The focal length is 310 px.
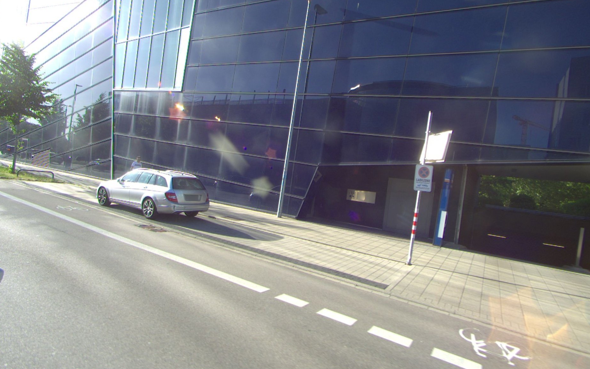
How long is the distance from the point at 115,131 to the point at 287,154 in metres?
13.8

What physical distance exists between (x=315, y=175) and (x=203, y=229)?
522 cm

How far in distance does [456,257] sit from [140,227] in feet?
27.8

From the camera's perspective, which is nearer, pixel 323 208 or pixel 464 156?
pixel 464 156

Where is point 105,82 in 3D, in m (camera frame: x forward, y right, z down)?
(21.71, -12.96, -6.72)

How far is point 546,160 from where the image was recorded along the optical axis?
336 inches

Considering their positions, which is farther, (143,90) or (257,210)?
(143,90)

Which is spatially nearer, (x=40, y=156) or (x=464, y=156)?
(x=464, y=156)

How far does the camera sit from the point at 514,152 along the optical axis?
9.00 m

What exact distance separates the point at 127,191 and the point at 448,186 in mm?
10428

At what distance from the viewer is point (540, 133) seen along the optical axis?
28.5 feet

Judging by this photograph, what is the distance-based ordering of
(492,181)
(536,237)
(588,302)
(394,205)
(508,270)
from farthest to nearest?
(492,181) → (536,237) → (394,205) → (508,270) → (588,302)

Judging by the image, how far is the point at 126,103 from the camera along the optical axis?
1991 centimetres

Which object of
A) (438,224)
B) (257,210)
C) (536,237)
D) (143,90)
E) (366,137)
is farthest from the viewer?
(536,237)

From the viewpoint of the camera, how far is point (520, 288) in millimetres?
6380

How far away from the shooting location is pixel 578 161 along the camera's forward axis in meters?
8.21

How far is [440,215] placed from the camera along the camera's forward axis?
10187 millimetres

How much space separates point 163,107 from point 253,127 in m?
6.90

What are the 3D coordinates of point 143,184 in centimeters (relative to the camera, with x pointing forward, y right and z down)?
(995, -478, 2)

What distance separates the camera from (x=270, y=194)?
13.5m

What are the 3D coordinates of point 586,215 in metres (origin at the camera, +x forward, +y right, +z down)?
(22.19, 20.85, 2.11)

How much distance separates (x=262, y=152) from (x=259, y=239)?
20.5 ft

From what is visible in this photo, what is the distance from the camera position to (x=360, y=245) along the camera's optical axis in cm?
893
